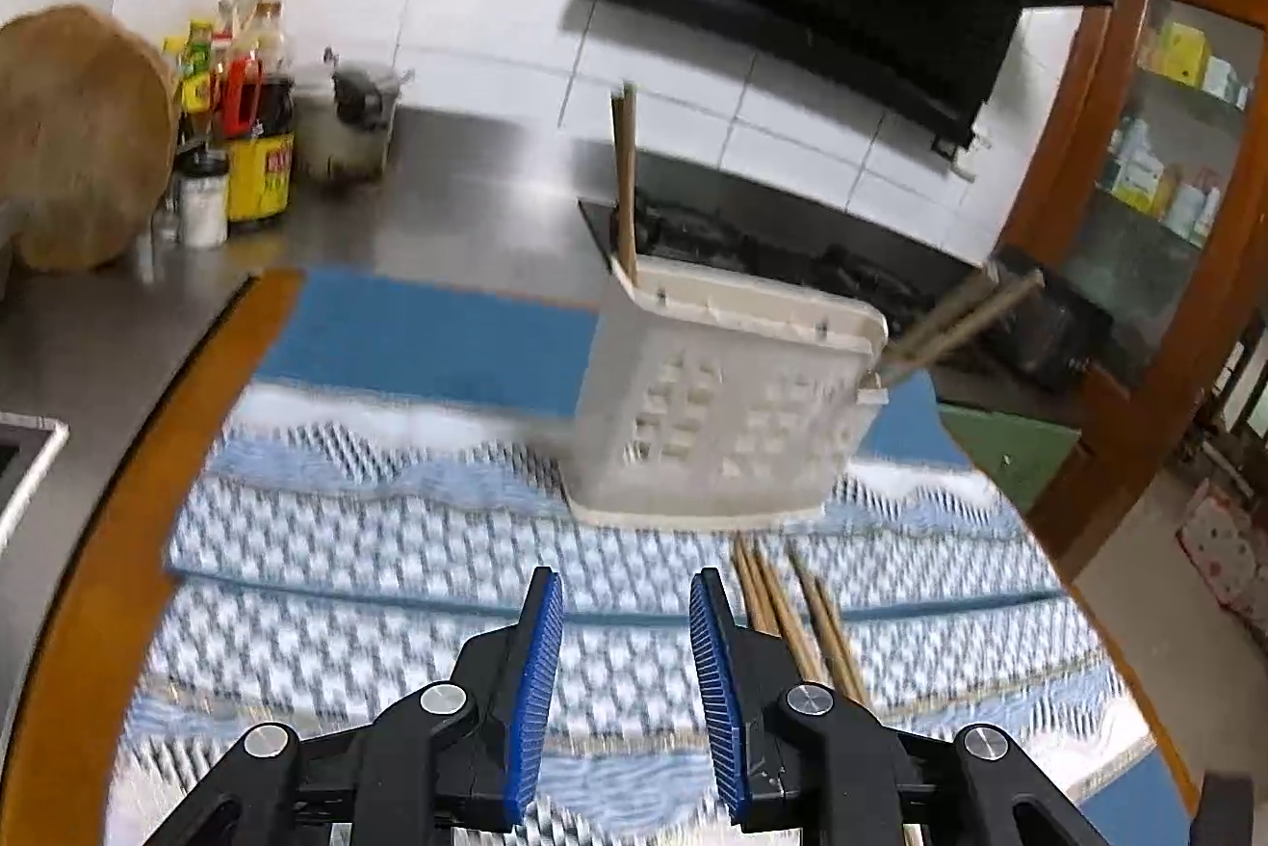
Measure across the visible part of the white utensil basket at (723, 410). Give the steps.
Real size: about 16.0 cm
Opposite edges: (703, 528), (757, 279)
Size in the image = sqrt((757 - 703)^2 + (528 - 279)^2) = 255 px
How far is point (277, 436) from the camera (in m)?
0.327
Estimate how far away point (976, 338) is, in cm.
111.6
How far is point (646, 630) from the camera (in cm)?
30.2
